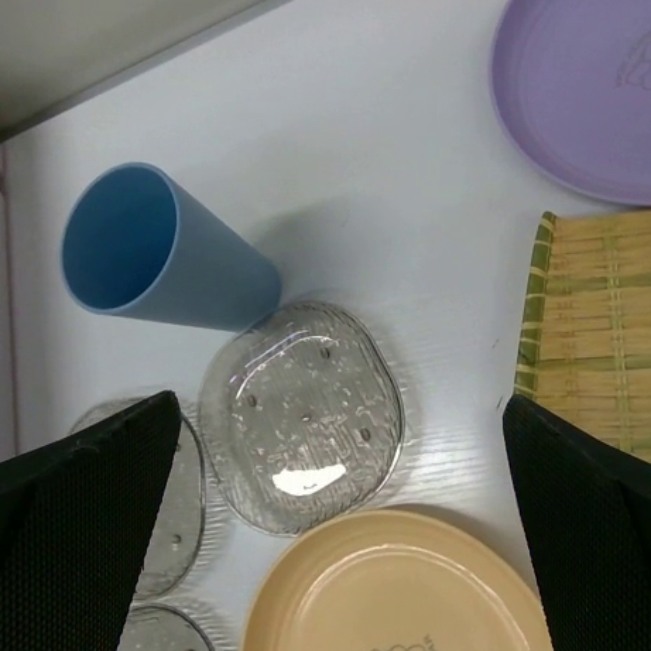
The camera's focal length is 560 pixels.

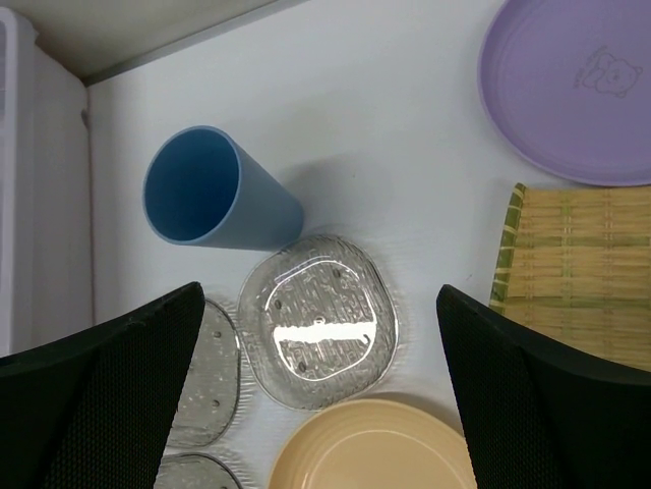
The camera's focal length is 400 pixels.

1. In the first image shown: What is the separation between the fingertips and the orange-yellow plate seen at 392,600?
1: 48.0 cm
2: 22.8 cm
2: 22.8 cm
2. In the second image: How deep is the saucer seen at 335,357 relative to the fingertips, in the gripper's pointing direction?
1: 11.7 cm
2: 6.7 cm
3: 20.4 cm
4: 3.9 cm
2: 6.7 cm
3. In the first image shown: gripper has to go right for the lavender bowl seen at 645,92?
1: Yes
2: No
1: Yes
